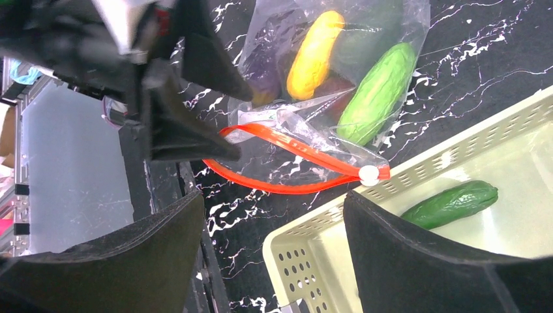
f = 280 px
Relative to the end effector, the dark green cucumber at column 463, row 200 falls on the right.
